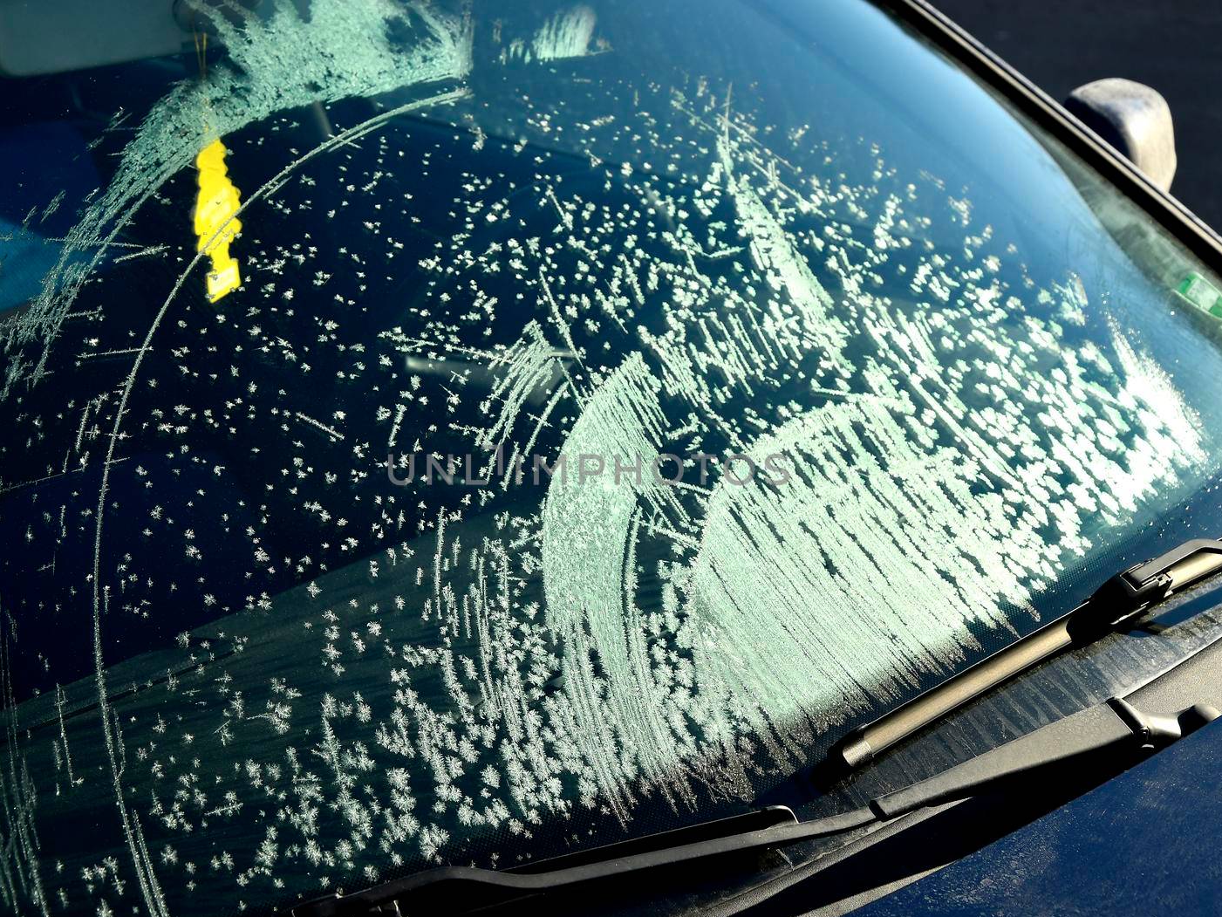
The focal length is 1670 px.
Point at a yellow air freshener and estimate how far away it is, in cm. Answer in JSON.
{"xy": [217, 219], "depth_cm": 137.0}
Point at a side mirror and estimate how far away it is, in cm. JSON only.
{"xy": [1129, 123], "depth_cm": 187.3}
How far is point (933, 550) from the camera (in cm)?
130.3
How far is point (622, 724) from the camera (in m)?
1.205
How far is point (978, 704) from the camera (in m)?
1.248
